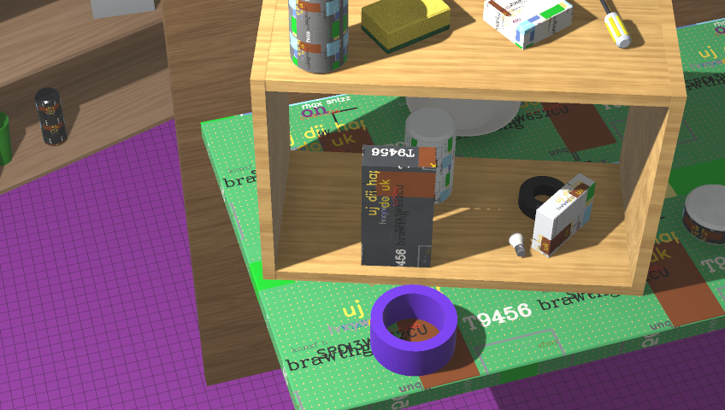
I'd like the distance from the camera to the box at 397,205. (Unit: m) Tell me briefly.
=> The camera sees the box at 397,205 at a depth of 1.75 m.
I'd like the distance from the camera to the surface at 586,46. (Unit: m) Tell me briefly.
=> The camera sees the surface at 586,46 at a depth of 1.64 m.
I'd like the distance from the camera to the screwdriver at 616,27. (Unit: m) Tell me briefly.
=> The camera sees the screwdriver at 616,27 at a depth of 1.64 m.
